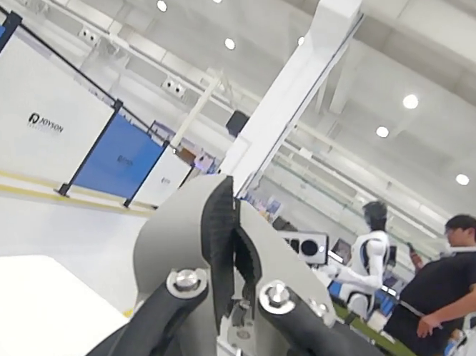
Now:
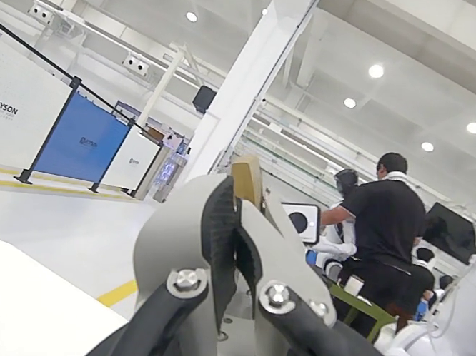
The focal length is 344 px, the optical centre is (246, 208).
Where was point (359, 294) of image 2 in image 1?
[382, 330]
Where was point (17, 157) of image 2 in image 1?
[59, 171]
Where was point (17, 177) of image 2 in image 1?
[57, 190]
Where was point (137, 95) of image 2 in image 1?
[173, 117]
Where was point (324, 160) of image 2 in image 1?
[353, 188]
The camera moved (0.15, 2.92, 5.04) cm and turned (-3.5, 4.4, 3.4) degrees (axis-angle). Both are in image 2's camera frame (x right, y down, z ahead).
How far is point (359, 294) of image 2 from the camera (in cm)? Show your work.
Match in image 1: (382, 330)
Lens distortion: small
With the camera's turn undone = (382, 330) rotated by (3.5, -4.4, -3.4) degrees = (356, 297)
Parallax in x = 356 − 359 = -3 px, too small to triangulate
Depth by eye ≈ 212.0 cm
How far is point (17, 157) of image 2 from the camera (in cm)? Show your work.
Match in image 1: (59, 171)
Lens distortion: too large to triangulate
Depth by eye ≈ 340.6 cm
